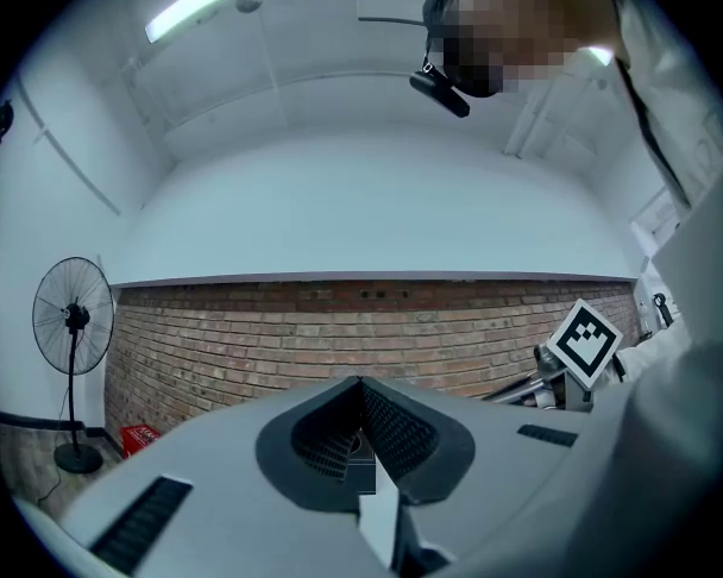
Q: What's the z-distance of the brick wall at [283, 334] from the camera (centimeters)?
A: 83.2 centimeters.
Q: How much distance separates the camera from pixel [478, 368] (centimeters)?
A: 73.2 centimeters.
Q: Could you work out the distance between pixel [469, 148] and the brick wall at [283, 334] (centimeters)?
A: 211.5 centimeters.
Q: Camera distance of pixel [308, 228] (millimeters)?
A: 886 millimeters.
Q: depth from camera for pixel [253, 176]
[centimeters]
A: 112.5 centimeters.
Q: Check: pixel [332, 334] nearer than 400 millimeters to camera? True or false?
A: False.
